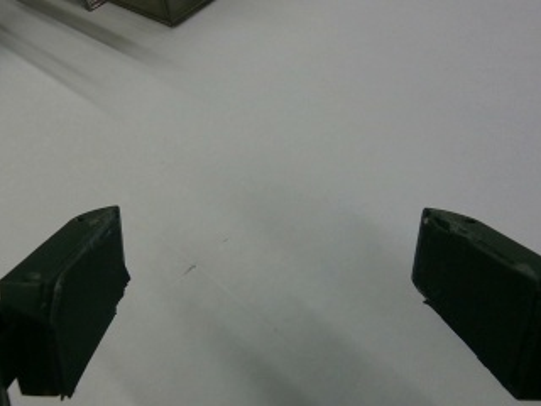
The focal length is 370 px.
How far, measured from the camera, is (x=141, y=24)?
25.7 cm

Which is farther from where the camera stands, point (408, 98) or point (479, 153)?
point (408, 98)

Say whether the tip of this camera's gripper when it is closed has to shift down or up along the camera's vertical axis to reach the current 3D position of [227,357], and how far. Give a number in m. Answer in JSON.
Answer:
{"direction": "down", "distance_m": 0.047}

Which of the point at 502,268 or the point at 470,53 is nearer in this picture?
the point at 502,268

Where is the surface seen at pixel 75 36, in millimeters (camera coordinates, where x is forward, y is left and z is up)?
(255, 142, 122)

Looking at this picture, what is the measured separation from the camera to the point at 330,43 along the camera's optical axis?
0.745 feet

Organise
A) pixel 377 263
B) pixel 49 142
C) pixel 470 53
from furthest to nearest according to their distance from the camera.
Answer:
1. pixel 470 53
2. pixel 49 142
3. pixel 377 263

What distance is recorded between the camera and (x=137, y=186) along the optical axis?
171mm

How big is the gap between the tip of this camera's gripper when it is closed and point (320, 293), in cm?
4.1

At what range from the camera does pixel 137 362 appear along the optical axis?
12.5cm

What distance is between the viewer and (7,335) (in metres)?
0.059

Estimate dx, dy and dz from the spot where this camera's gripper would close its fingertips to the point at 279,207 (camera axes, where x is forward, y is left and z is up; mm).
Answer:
(47, -5, 5)

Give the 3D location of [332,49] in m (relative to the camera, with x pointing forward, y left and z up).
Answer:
(0.223, -0.036, 0.091)

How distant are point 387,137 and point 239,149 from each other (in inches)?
2.79

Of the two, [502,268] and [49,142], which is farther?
[49,142]

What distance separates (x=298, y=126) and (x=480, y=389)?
12.9cm

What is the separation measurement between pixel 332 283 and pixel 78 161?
139mm

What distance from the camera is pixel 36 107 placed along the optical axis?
0.210 m

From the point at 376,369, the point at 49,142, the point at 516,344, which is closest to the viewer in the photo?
the point at 516,344

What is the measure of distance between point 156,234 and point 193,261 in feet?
0.073

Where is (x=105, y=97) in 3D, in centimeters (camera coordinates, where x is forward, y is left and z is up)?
(21.1, 9.9, 6.3)

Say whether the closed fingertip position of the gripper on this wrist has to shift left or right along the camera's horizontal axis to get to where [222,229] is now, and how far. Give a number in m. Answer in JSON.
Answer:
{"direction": "left", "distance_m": 0.019}

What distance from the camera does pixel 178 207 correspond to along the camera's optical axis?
0.533ft

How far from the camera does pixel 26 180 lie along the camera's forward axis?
177 mm

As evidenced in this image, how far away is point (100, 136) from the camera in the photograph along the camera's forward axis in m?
0.192

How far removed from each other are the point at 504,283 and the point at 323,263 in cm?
7.7

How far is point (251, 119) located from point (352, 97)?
0.179 feet
